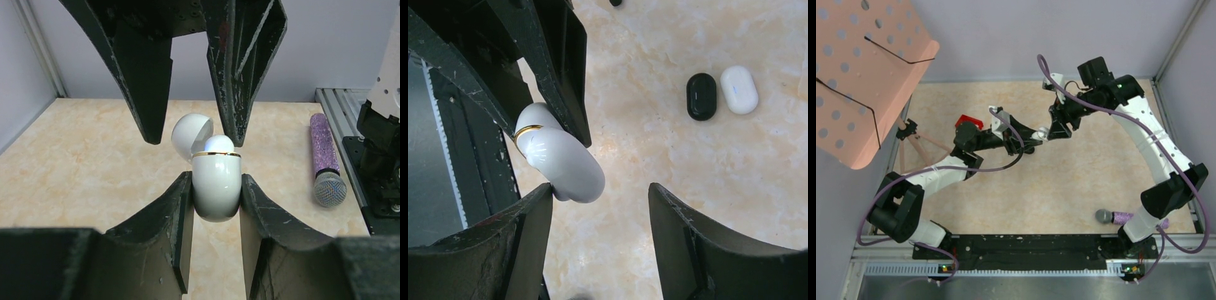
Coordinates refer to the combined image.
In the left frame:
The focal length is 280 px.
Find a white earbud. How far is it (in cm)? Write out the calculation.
Pixel: (219, 144)
Edge pixels: (205, 142), (232, 144)
Apparent size = √((232 − 205)² + (144 − 142)²) = 27 px
Real size ≈ 1.2 cm
Depth = focal length × real size / apparent size = 280 × 1.2 / 27 = 12.4 cm
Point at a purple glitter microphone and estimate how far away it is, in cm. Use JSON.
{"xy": [327, 159], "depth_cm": 49.1}
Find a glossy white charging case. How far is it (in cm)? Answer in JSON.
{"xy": [216, 190], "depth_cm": 11.6}
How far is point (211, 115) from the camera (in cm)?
67.6
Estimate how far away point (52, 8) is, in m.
0.67
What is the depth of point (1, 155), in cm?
58.4
